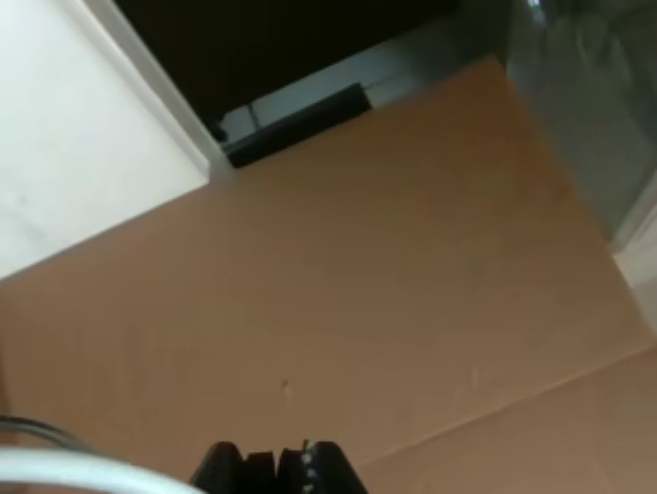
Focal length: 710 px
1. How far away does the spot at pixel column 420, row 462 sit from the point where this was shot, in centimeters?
Estimated at 80.9 cm.
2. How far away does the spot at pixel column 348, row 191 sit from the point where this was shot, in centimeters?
Estimated at 90.4 cm.
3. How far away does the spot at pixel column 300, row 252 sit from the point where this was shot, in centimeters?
Estimated at 89.4 cm.
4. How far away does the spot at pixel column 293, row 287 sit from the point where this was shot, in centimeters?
Estimated at 88.4 cm.
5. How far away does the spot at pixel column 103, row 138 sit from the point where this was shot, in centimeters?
Estimated at 77.6 cm.
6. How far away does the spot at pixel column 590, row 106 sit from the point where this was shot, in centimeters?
Estimated at 268.1 cm.
